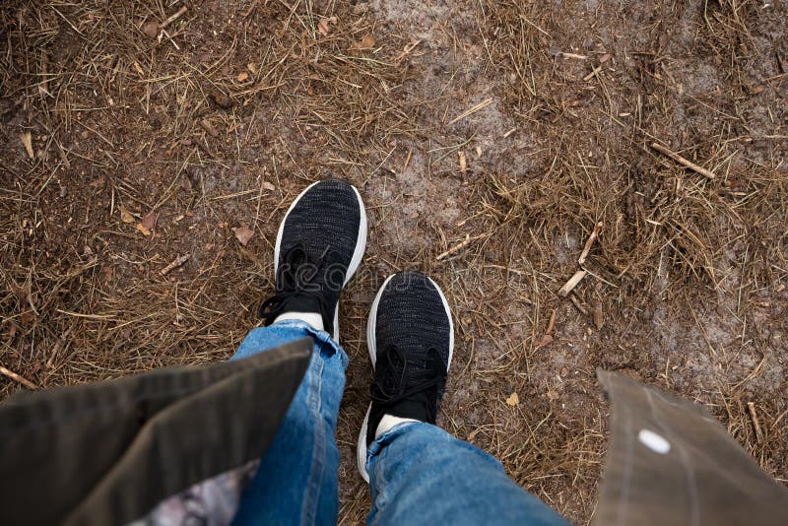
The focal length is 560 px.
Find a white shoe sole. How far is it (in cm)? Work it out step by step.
Position in the image: (373, 359)
Edges: (361, 477), (426, 278)
Size in the image = √((426 - 361)² + (477 - 278)²) = 209 px
True size ≈ 23.6 cm
Distance from the camera = focal length × true size / size in the image = 560 × 23.6 / 209 = 63.2 cm
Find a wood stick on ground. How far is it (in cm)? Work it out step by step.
Position in the image: (683, 161)
Edges: (651, 144), (715, 177)
Size in the image = √((715 - 651)² + (177 - 144)²) = 72 px
True size ≈ 8.5 cm
Distance from the camera = focal length × true size / size in the image = 560 × 8.5 / 72 = 66.1 cm
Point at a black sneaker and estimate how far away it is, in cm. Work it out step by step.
Position in the image: (406, 353)
Edges: (368, 481), (422, 274)
Size in the image = √((422 - 368)² + (481 - 274)²) = 214 px
True size ≈ 24.9 cm
Distance from the camera = focal length × true size / size in the image = 560 × 24.9 / 214 = 65.2 cm
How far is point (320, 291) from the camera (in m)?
0.630
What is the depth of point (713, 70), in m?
0.662
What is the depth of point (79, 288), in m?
0.637
